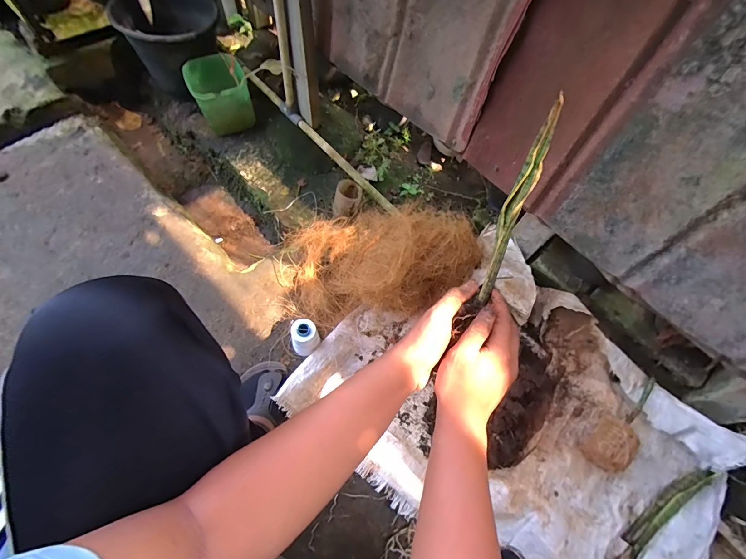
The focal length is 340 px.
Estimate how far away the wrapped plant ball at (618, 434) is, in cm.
72.6
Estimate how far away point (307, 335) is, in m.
0.697
